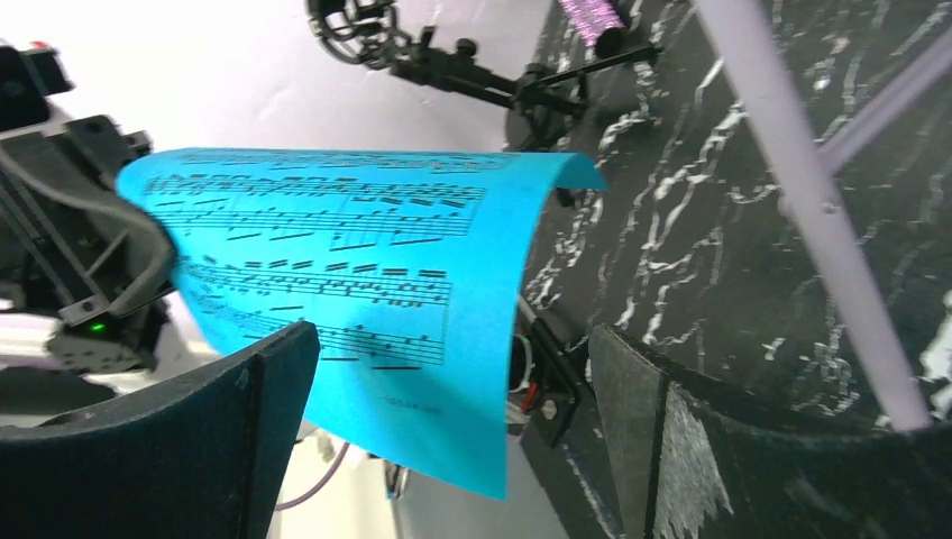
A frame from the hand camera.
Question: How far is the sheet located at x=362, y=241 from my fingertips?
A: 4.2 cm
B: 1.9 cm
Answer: A

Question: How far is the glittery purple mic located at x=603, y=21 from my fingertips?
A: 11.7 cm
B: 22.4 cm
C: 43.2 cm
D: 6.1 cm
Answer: C

